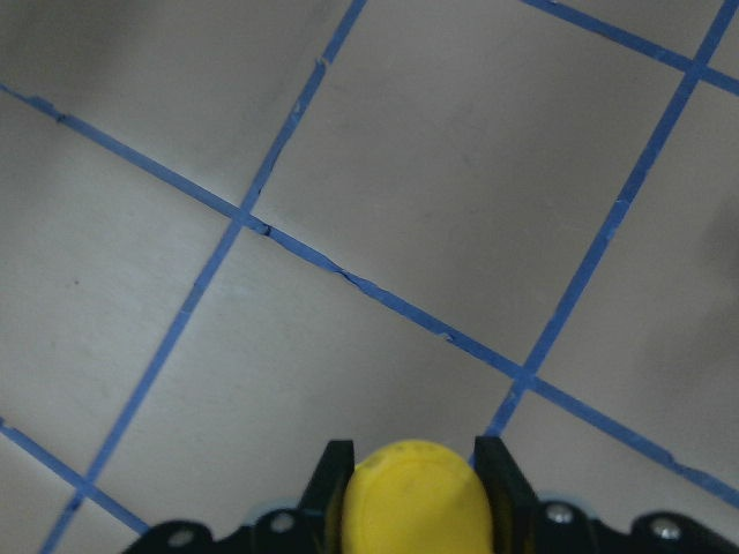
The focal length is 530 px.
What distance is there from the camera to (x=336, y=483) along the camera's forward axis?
13.1 cm

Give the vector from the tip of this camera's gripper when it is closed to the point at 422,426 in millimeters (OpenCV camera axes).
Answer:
(21, 47, 214)

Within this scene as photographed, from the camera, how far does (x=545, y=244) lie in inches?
14.54

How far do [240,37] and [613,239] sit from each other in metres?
0.317

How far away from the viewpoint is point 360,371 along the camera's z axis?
0.383 metres

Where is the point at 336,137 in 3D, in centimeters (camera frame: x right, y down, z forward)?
(-3.0, -10.1, 39.9)

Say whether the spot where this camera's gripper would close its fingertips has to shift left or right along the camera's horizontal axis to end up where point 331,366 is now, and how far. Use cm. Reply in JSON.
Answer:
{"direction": "left", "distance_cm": 4.3}

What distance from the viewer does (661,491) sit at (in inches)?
13.66

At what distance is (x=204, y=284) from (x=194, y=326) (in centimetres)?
3.2

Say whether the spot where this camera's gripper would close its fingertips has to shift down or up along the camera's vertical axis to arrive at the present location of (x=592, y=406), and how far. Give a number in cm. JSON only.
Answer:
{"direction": "down", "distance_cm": 2.9}

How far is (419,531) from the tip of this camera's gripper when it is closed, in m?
0.030

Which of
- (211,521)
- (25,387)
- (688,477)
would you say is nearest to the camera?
(688,477)

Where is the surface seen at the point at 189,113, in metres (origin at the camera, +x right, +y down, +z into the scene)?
(-0.146, -0.126, 0.418)

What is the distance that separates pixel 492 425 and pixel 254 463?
17.4 cm

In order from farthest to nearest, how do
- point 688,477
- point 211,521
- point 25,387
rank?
point 25,387 → point 211,521 → point 688,477

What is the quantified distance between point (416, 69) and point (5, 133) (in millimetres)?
345

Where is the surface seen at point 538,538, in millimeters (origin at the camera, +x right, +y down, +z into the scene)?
(32, 52, 104)

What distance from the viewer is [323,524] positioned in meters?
0.113

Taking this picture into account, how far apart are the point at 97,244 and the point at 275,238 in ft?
0.483

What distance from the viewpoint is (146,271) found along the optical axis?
1.361 feet

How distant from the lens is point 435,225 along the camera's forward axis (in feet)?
1.254

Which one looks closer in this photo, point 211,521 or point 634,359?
point 634,359

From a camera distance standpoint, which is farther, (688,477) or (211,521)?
(211,521)

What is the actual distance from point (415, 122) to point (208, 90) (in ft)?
0.543

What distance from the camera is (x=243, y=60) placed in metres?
0.415

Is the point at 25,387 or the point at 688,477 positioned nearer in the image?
the point at 688,477

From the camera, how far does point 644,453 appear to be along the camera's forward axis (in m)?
0.350
